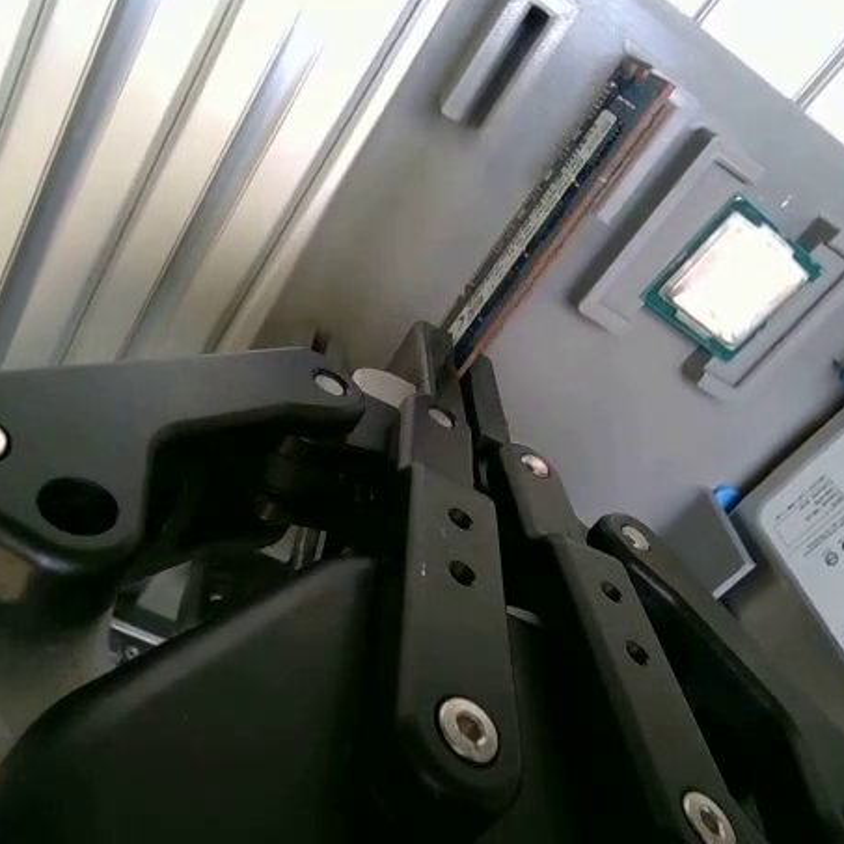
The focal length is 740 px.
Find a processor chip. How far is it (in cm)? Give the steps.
Position in the image: (738, 271)
Edges: (686, 333), (778, 233)
Size in pixels = √((778 - 686)² + (333 - 233)²) = 136 px
Real size ≈ 3.6 cm
Distance = focal length · real size / size in pixels = 740 · 3.6 / 136 = 19.6 cm
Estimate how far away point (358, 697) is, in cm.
6.9
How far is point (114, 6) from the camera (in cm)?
18.4
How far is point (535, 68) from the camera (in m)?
0.166
